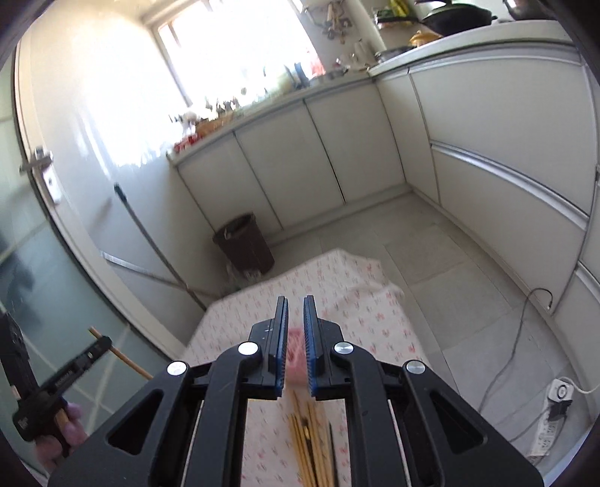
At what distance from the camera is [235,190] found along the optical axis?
125.3cm

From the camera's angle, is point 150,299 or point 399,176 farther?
point 399,176

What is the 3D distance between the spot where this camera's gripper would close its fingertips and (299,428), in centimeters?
33.4

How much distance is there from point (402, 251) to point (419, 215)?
290mm

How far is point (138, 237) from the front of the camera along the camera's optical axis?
0.76 metres

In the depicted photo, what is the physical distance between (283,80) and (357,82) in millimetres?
578

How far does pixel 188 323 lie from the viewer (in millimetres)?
866

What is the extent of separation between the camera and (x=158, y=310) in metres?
0.73

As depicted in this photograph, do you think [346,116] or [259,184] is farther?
[259,184]

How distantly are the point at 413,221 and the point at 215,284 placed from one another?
1087 mm

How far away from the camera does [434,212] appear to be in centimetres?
104.7

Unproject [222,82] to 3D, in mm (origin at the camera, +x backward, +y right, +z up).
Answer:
(-1395, -568, 1289)

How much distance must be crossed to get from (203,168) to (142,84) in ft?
2.54

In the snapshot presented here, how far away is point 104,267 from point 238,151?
0.91m

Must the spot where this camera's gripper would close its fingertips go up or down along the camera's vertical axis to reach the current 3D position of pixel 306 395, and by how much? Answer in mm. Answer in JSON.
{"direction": "down", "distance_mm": 239}

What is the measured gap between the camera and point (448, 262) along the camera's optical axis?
77.0 cm

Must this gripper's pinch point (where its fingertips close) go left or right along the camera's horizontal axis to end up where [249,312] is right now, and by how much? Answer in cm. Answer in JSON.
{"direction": "left", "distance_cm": 13.2}

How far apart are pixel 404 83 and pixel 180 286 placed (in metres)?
1.19

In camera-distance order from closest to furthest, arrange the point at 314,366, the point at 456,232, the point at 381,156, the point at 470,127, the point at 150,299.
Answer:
the point at 314,366, the point at 470,127, the point at 150,299, the point at 456,232, the point at 381,156

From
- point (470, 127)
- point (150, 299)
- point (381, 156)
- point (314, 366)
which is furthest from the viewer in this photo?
point (381, 156)

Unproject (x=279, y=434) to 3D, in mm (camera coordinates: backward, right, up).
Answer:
(-315, -30, -337)

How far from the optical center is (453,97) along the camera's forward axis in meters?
0.47

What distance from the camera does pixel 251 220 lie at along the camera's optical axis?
45.02 inches

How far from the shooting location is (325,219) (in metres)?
1.38

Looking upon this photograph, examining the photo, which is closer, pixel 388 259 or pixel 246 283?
pixel 388 259

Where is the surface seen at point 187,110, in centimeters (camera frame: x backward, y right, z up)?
(-141.2, -83.5, 106.1)

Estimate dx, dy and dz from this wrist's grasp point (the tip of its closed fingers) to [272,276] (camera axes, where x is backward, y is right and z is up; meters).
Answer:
(-1.074, -0.122, -0.115)
